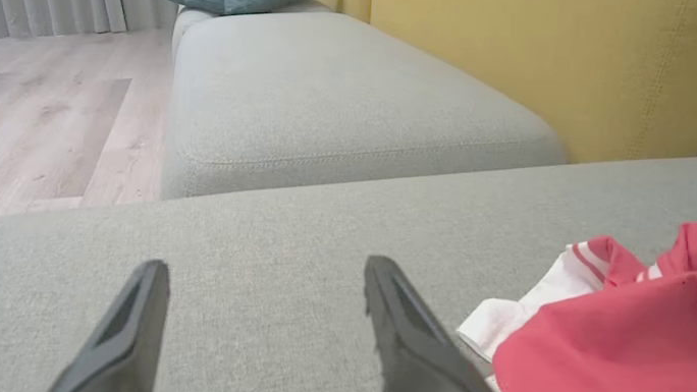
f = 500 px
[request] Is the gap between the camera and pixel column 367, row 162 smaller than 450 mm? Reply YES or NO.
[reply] NO
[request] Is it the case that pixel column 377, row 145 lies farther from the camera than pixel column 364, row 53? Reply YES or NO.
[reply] NO
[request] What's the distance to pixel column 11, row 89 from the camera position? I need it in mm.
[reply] 2103 mm
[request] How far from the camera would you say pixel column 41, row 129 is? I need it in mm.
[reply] 1638 mm
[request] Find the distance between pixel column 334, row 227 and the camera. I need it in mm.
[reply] 400 mm
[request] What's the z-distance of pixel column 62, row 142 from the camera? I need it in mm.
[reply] 1541 mm
